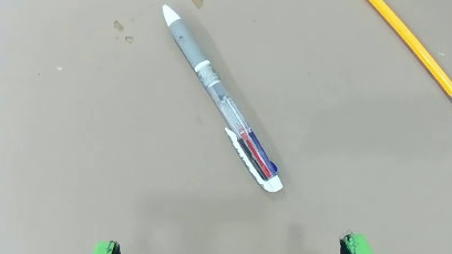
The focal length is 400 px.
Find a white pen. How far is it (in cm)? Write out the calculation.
Pixel: (221, 97)
Endpoints: (162, 11), (277, 191)
Apparent size = sqrt((277 - 162)**2 + (191 - 11)**2) = 214 px
Actual size ~ 14.3 cm
Distance = focal length * actual size / apparent size = 400 * 14.3 / 214 = 26.7 cm
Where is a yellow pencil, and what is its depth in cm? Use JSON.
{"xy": [381, 4], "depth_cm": 24.3}
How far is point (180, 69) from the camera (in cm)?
26.4
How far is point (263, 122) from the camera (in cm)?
25.1
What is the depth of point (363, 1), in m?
0.250
